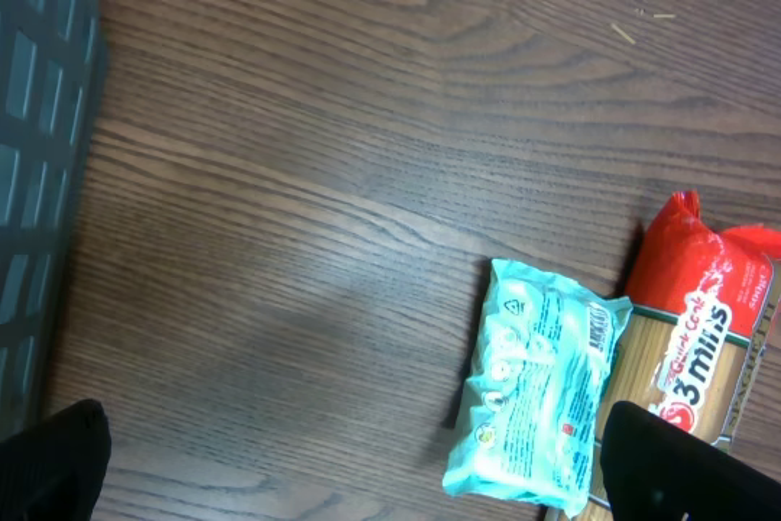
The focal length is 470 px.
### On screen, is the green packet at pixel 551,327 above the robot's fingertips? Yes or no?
Yes.

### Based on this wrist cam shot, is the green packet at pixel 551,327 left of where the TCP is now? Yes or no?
No.

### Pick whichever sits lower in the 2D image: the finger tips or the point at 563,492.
The point at 563,492.

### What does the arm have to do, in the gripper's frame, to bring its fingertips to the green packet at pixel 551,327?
Right: 10.9 centimetres, down: 6.9 centimetres, forward: 13.9 centimetres.

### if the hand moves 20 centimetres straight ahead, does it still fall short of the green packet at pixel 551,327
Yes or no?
No.

